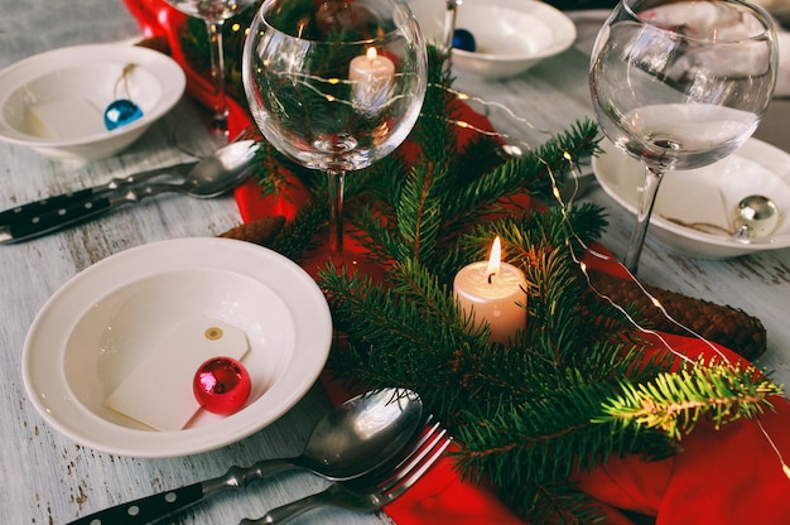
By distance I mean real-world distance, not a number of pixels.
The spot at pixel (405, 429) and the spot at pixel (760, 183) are 16.4 inches apart.
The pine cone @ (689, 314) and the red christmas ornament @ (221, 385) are 13.1 inches apart.
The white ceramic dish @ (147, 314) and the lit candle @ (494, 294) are 10.1 inches apart.
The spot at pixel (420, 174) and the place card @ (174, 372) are 9.1 inches apart.
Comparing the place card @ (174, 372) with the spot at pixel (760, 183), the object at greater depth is the spot at pixel (760, 183).
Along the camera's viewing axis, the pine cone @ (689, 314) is 31.8 inches out.
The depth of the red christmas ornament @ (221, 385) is 29.3 inches.
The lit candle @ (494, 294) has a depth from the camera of 29.7 inches.
